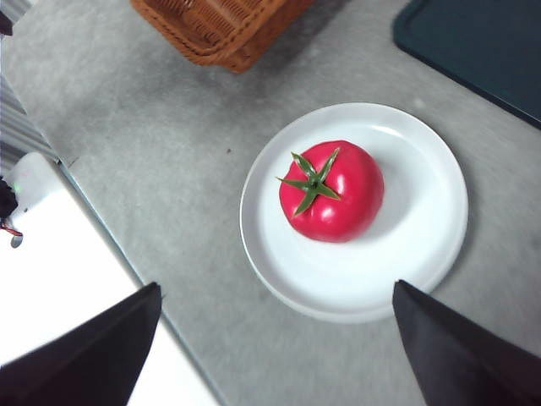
distance from the surface at column 29, row 29 to the surface at column 463, row 273 = 71.0 centimeters
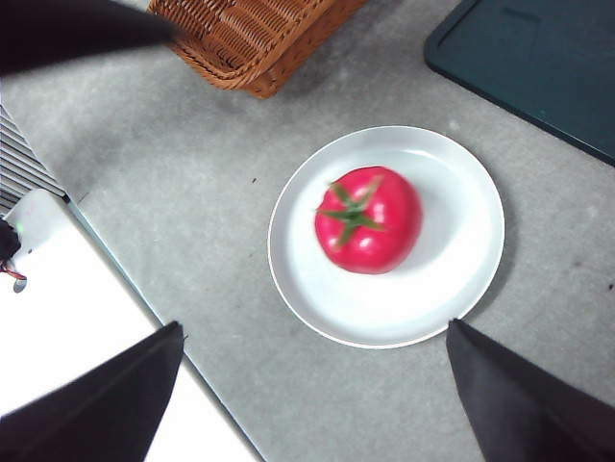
distance from the surface at column 184, row 71 to the surface at column 4, row 321 = 33.7 centimeters
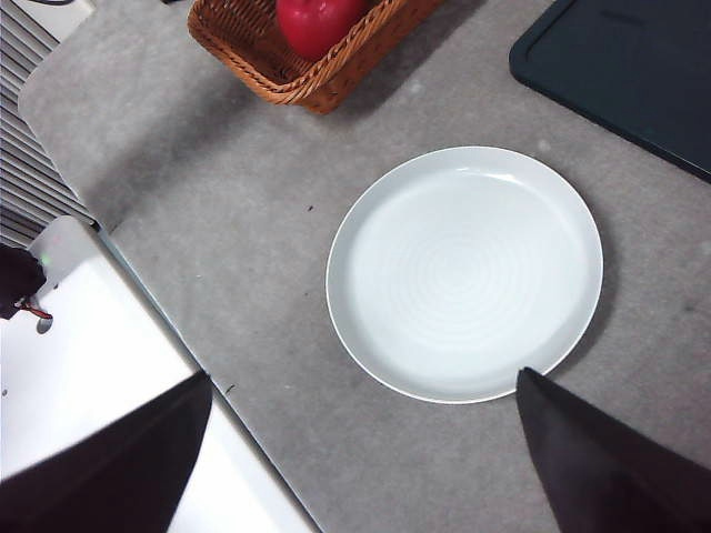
distance from the surface at column 656, row 220 to the surface at column 607, row 404 = 12.2 centimeters
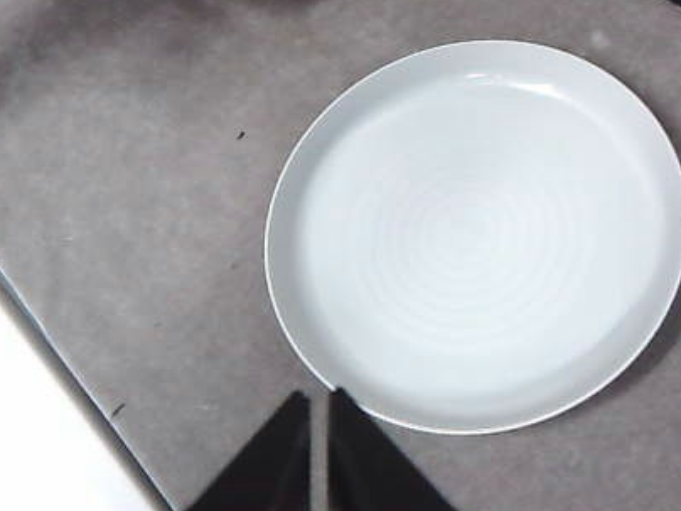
distance from the surface at column 638, row 444 to the surface at column 501, row 179 = 12.7 centimeters
